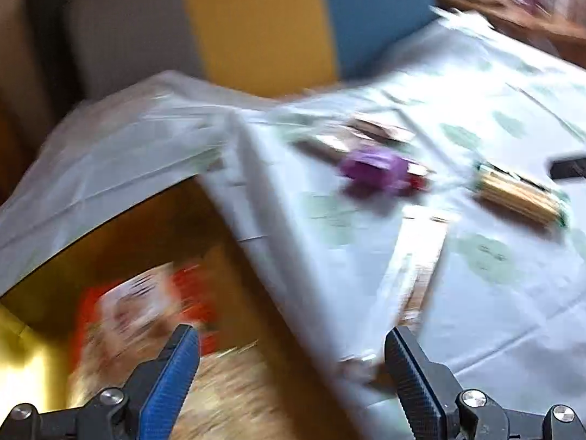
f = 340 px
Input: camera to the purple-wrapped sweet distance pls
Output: 295 millimetres.
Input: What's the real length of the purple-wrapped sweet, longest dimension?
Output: 62 millimetres.
